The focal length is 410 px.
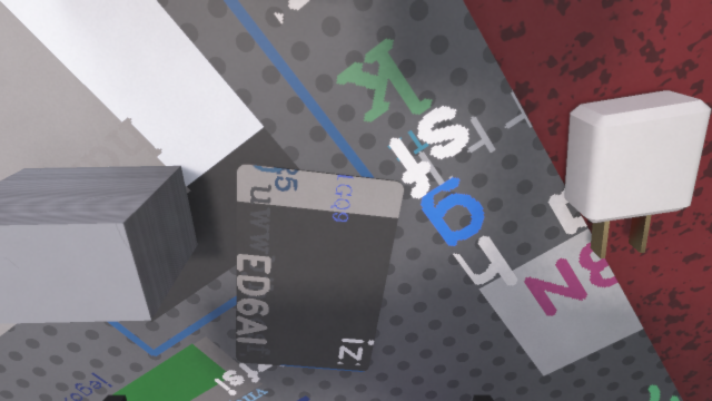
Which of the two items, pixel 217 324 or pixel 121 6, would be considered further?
pixel 217 324

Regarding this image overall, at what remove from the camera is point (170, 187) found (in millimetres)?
123

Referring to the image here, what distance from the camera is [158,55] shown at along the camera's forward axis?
11.6 centimetres

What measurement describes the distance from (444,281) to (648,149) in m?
0.075

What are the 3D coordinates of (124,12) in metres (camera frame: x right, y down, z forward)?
(-0.063, -0.051, 0.111)

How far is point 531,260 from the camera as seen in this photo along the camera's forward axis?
0.489 feet

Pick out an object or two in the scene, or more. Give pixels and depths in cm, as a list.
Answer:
- plug [633, 160]: 11.4 cm
- card [312, 265]: 14.7 cm
- block [91, 242]: 9.9 cm

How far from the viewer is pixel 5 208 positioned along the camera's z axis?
104 millimetres

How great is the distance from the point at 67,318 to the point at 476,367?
0.146 meters

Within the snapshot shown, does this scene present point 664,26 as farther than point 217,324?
No

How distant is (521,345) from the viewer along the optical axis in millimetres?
167

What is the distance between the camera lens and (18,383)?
0.559ft

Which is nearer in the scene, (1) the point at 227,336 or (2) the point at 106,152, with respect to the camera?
(2) the point at 106,152

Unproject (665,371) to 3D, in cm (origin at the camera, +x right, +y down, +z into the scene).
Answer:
(13.2, 7.3, 17.5)

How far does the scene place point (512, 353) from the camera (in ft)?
0.554

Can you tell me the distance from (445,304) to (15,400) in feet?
0.607

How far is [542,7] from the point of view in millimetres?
115

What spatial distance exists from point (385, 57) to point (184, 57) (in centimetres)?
5.7
